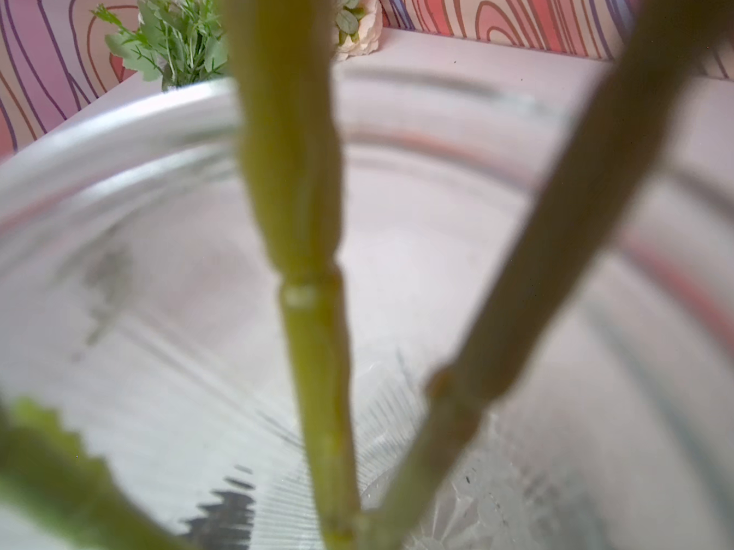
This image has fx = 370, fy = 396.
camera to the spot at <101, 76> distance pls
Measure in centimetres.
57.8 cm.
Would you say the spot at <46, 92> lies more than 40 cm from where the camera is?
Yes.
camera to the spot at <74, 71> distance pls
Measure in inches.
21.8 in.
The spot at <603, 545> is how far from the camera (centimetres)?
6.6 cm.
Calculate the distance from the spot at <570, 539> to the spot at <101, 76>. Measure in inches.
29.2 in.
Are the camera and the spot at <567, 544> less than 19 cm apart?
Yes.
